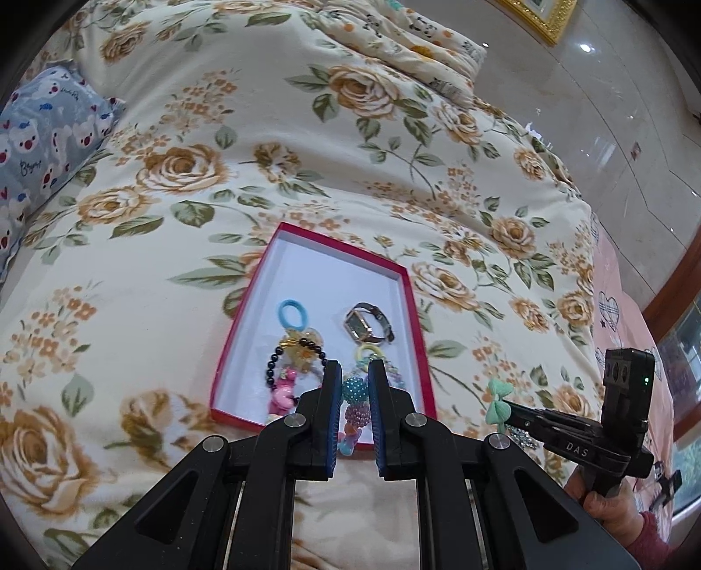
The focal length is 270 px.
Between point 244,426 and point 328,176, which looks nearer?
point 244,426

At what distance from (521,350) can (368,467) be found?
381mm

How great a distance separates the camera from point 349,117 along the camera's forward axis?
46.8 centimetres

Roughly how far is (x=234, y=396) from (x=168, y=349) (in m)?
0.081

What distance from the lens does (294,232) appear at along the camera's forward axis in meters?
0.386

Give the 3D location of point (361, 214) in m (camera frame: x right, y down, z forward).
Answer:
(0.013, -0.169, 0.512)

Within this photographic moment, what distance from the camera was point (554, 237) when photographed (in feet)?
2.247

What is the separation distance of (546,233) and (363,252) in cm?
67.3

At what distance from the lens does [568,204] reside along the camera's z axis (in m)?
0.691

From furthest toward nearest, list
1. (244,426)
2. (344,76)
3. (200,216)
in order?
1. (344,76)
2. (200,216)
3. (244,426)

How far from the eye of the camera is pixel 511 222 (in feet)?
2.235

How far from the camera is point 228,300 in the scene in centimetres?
27.4

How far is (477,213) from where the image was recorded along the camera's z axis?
25.74 inches

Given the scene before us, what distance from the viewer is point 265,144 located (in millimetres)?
440

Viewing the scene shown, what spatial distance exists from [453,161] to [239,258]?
0.554m

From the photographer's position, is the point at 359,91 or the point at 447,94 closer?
the point at 359,91

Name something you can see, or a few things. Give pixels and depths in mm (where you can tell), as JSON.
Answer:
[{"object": "green bow hair tie", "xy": [500, 401]}, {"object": "red-rimmed box", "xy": [408, 290], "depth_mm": 401}, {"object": "wristwatch", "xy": [368, 325]}, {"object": "blue hair tie", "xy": [292, 314]}, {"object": "colourful beaded bracelet", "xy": [354, 390]}, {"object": "tiled floor", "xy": [614, 110]}]

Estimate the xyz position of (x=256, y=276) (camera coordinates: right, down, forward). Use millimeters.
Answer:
(-117, -29, 305)
